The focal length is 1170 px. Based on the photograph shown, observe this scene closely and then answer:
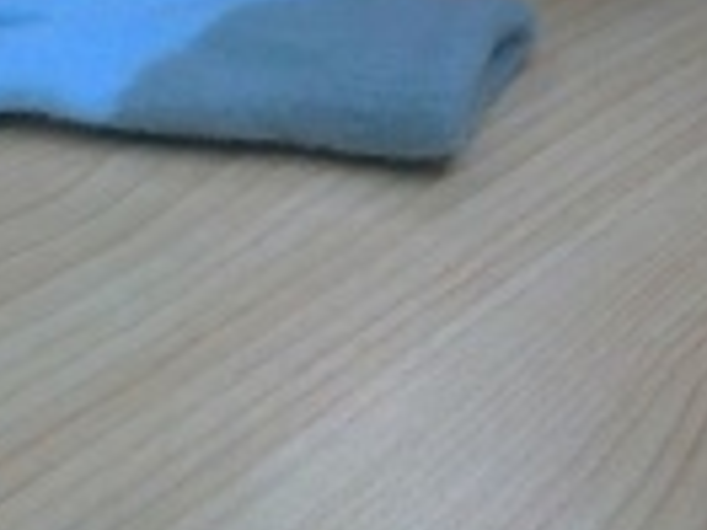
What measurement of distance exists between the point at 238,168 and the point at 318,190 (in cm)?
1.7

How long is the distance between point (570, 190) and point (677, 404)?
5.4 centimetres

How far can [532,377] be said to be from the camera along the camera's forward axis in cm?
17.7

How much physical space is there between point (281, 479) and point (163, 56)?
0.335ft

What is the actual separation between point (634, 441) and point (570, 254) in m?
0.042

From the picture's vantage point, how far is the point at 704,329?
184mm

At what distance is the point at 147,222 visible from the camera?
20.8 centimetres

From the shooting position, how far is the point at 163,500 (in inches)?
6.33

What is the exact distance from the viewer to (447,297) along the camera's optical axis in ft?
0.628

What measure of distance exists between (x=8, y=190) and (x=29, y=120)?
23 millimetres

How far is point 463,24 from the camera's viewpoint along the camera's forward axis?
0.767 feet

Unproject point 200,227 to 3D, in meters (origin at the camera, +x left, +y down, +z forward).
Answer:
(0.027, -0.007, 0.207)

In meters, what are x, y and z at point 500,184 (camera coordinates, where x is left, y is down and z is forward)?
(-0.027, -0.015, 0.215)

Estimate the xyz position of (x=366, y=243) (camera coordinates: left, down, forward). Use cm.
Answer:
(-0.3, -0.4, 20.2)

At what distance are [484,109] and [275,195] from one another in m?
0.049

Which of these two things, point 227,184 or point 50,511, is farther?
point 227,184

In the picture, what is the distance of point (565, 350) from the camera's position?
0.595 ft

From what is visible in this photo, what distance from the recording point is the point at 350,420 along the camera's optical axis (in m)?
0.171

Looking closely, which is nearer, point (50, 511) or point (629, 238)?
point (50, 511)

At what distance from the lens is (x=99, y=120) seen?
22.5cm
